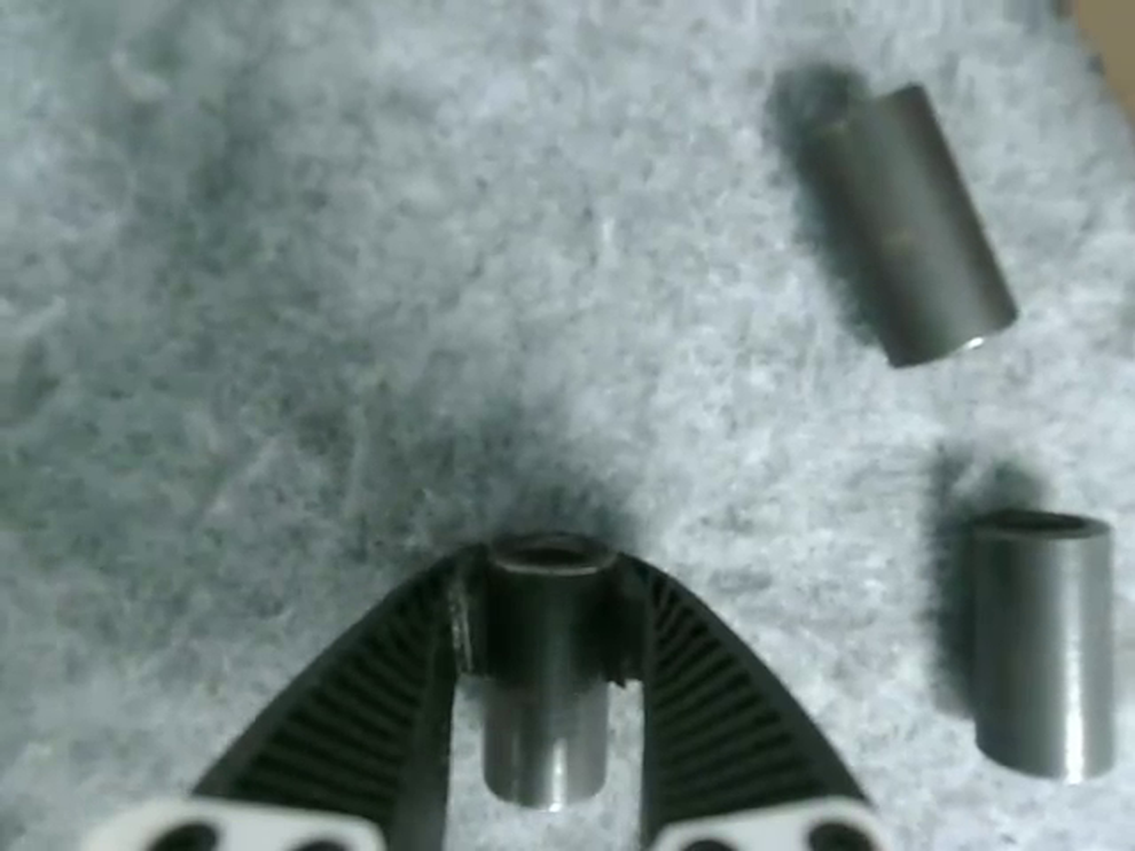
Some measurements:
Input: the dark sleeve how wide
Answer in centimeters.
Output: 1.8
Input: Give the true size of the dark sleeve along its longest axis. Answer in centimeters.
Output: 3.7
